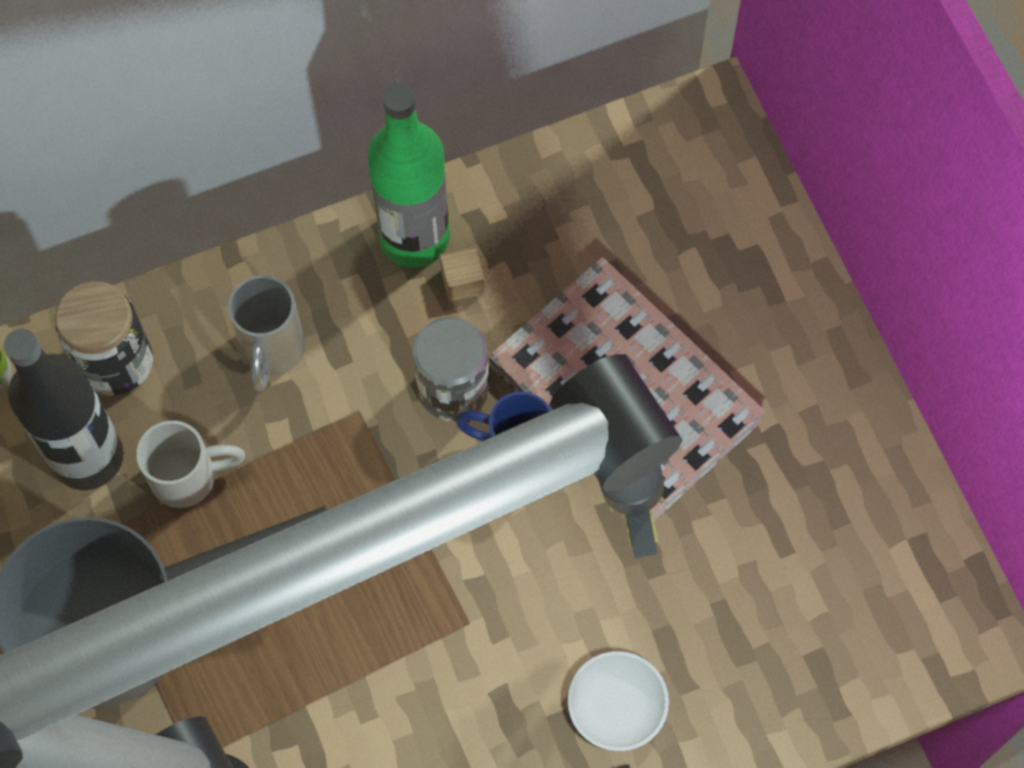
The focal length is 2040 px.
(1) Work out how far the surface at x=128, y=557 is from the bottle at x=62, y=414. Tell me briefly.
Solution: Roughly 0.21m.
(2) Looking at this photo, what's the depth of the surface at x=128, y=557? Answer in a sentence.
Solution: The depth is 2.07m.
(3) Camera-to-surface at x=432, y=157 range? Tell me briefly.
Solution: Approximately 2.01m.
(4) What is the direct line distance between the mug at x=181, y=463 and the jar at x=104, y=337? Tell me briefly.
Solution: Looks like 0.16m.
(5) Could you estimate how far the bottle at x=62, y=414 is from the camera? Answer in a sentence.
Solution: The camera is 1.92m from the bottle at x=62, y=414.
